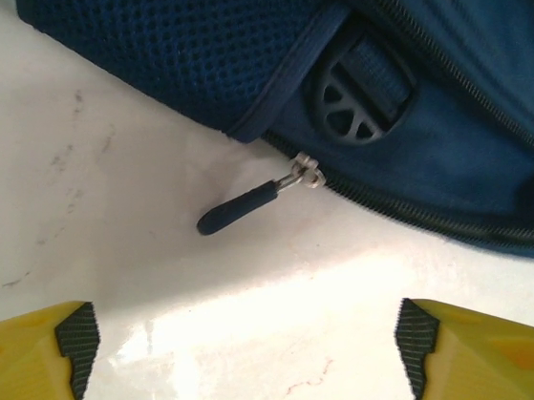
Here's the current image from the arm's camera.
For someone being photographed and looking back at this camera, is the zipper track at [405, 211] on their right or left? Return JSON. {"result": "left"}
In top-left-origin pixel coordinates, would checking whether the y of the zipper track at [405, 211] exceeds the y of the dark plastic strap buckle at [353, 109] return true? Return JSON. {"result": "yes"}
If grasping right here misses the zipper track at [405, 211], should the retry be further to the left or right in the camera view? Return JSON. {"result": "right"}
